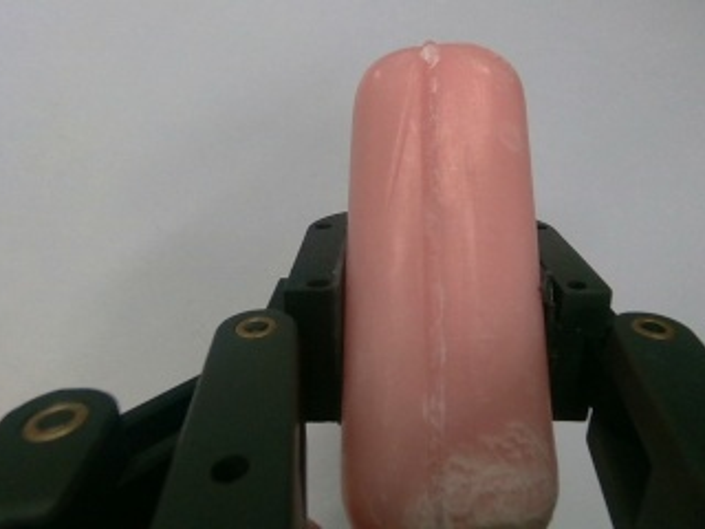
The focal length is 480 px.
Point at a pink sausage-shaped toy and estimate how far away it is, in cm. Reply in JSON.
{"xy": [446, 415], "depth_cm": 6.8}
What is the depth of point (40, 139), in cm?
20.4
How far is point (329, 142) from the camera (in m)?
0.212
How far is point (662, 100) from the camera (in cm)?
23.2
